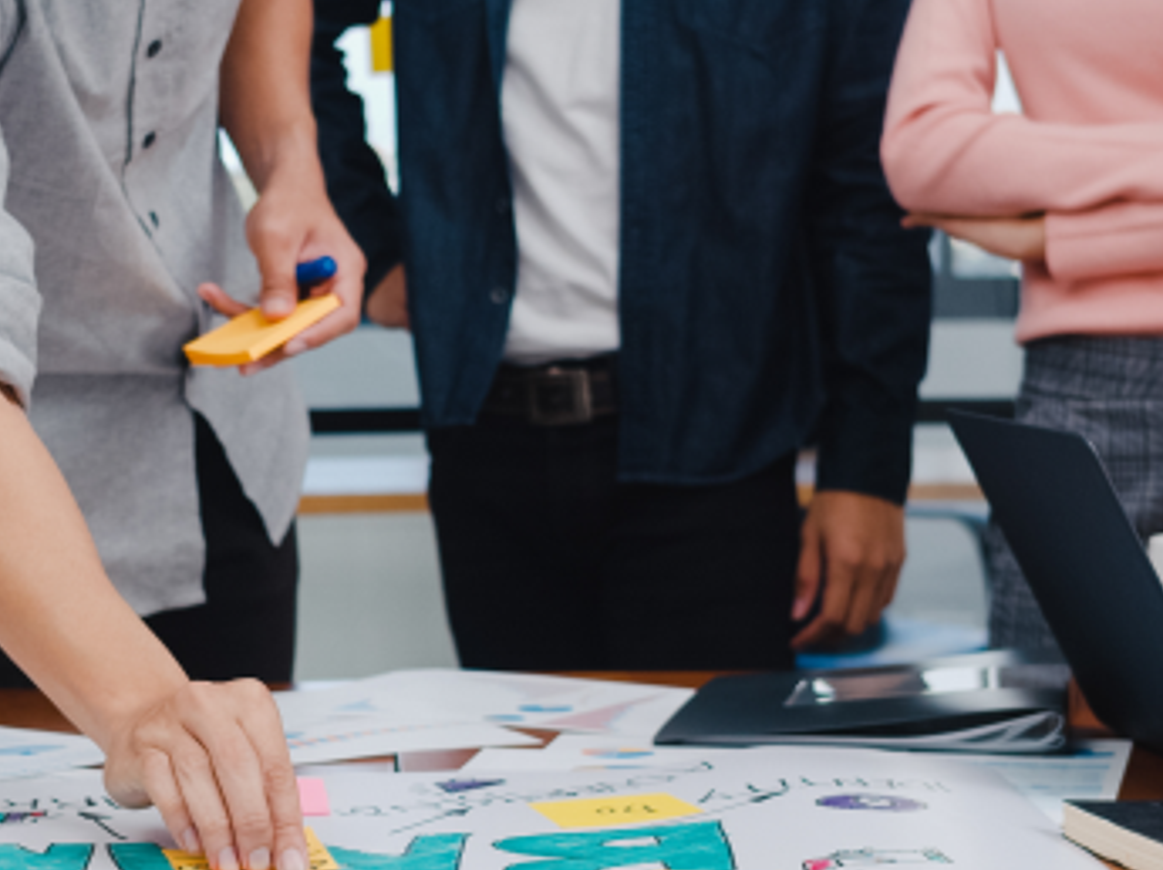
Is it more than 2 metres from the camera to the black binder seen at (888, 706)? Yes or no?
Answer:
No
How far back from the lens is the spot at (163, 507), in meters? Number only.
Answer:
1.54
What's the depth to the spot at (190, 800), in meters? Number only.
Answer:
1.06
